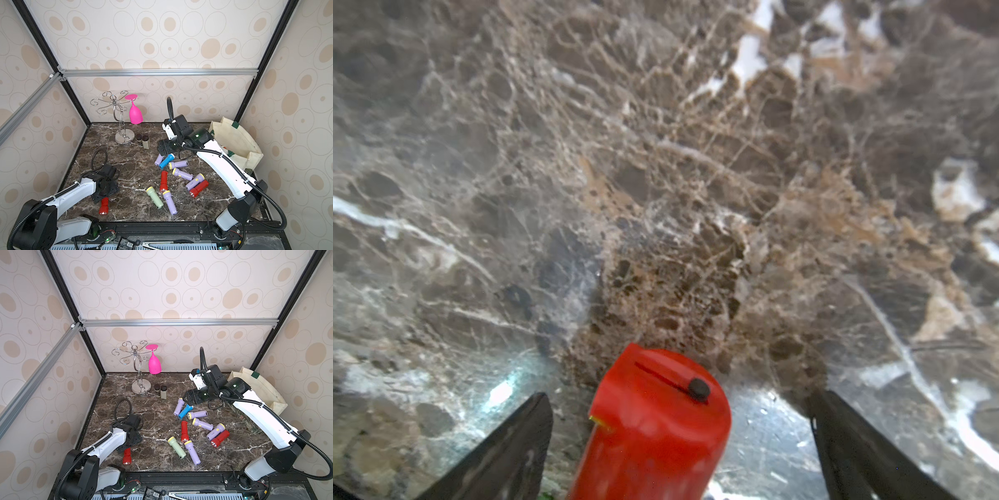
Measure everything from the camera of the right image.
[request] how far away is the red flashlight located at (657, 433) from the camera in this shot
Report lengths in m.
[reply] 0.067 metres
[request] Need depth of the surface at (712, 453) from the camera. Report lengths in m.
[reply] 0.069 metres
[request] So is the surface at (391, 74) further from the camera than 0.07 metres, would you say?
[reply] yep
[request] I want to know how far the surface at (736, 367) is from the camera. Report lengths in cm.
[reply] 9.5 centimetres
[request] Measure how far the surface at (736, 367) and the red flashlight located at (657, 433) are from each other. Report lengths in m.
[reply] 0.038 metres
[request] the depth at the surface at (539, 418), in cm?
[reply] 8.9 centimetres
